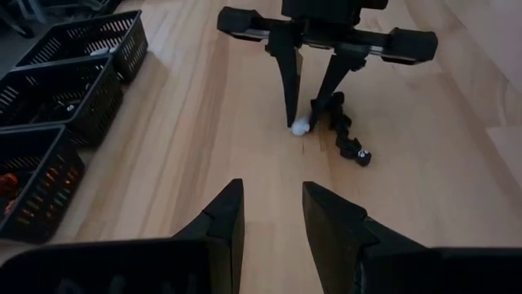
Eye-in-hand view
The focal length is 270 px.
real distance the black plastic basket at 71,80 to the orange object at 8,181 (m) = 0.141
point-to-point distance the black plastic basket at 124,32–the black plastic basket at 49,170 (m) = 0.258
